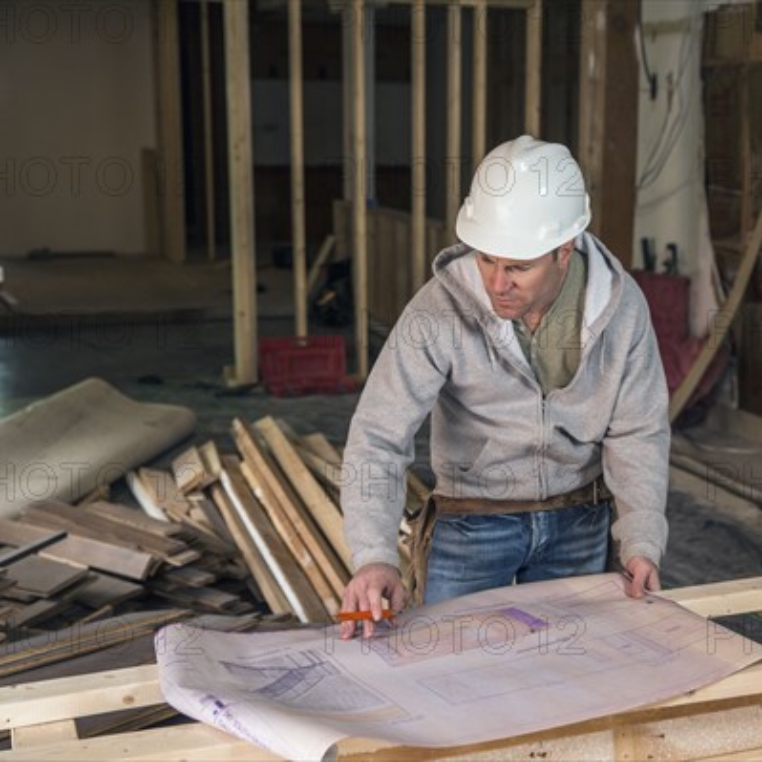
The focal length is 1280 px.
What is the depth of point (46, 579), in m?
4.303
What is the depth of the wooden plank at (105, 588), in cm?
432.4
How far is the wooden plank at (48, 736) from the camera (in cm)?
183.4
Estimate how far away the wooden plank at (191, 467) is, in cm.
550.2
